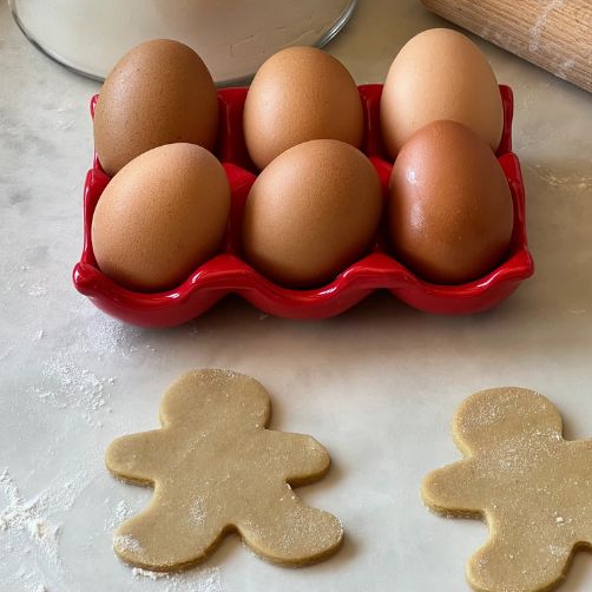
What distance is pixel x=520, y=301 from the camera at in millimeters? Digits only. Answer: 688
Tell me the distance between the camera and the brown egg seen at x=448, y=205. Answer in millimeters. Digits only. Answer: 645
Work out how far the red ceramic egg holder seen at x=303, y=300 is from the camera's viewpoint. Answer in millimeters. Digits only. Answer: 654
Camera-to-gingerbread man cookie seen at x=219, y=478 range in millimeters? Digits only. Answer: 613
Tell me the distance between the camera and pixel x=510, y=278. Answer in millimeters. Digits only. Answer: 652
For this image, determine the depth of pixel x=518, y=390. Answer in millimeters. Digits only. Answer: 643
